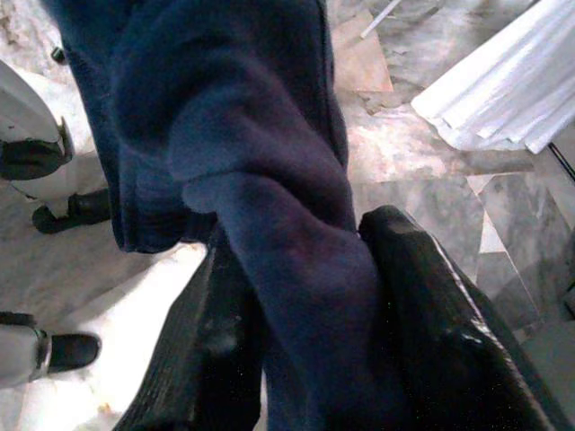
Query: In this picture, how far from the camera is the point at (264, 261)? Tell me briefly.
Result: Depth: 0.061m.
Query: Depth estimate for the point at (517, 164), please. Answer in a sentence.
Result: The depth is 1.165m.
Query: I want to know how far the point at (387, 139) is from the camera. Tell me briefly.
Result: Roughly 1.056m.
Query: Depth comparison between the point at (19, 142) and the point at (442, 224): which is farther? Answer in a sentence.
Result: The point at (442, 224) is further away.
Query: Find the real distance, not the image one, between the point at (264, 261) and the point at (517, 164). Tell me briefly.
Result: ~1.337m
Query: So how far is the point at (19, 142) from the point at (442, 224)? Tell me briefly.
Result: Approximately 0.968m.
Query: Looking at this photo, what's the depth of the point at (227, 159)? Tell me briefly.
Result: Around 0.064m.
